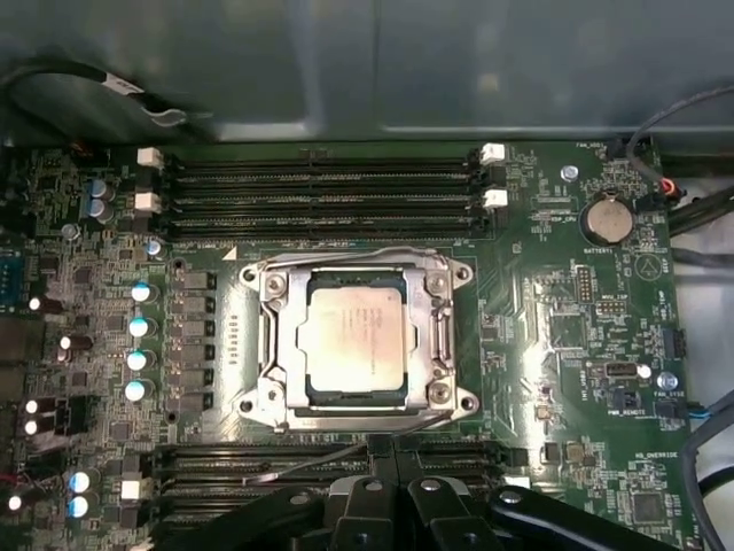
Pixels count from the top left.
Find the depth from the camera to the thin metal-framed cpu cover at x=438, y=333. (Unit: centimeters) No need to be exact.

19 centimeters

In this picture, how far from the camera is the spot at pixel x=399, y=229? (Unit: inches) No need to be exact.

8 inches

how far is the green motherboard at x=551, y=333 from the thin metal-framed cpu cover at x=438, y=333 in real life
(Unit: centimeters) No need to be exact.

5 centimeters

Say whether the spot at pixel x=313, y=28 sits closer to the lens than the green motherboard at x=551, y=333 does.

yes

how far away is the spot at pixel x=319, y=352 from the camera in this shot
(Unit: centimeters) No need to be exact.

19 centimeters

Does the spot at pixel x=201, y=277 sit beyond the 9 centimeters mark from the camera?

yes

